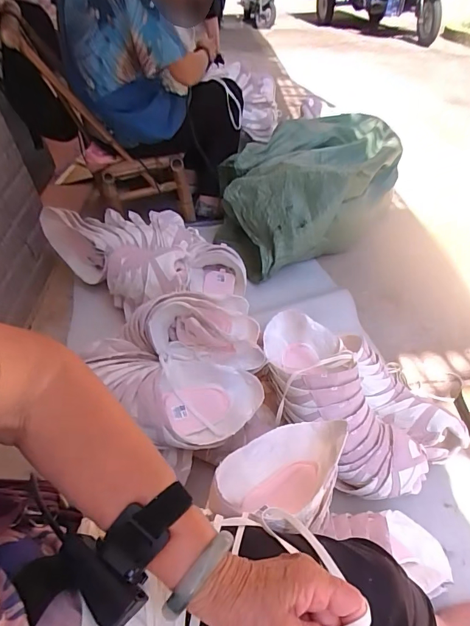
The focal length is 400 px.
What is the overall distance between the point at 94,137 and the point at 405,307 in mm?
1077

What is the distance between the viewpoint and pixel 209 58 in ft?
4.522

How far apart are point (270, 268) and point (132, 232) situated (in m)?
0.419

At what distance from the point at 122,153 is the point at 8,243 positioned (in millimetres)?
465

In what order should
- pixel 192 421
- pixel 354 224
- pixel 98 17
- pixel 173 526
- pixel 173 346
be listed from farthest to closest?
pixel 354 224, pixel 98 17, pixel 173 346, pixel 192 421, pixel 173 526

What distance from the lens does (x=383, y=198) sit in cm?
145.8

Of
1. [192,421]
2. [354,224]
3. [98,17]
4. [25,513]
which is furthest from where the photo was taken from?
[354,224]

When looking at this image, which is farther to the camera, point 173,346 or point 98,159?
point 98,159

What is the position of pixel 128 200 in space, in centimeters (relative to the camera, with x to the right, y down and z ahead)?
(-35.0, -37.3, 147.4)

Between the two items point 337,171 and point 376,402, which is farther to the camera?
point 337,171

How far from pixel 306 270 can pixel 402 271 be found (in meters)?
0.310

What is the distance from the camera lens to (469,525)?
26.83 inches

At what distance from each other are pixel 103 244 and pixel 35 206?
268 mm

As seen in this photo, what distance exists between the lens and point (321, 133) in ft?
4.544

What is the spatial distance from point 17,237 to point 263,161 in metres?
0.737

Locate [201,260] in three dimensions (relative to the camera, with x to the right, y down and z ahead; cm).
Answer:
(-8.7, -13.9, 116.6)

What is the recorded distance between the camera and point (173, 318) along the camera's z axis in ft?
2.752

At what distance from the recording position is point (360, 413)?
0.676 metres

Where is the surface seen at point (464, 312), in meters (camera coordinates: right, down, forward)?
(0.677, -0.002, 1.117)

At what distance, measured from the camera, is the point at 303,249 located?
3.938ft

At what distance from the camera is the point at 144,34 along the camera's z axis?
1.239 m

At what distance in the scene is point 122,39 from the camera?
3.877ft

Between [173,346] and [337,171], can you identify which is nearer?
[173,346]
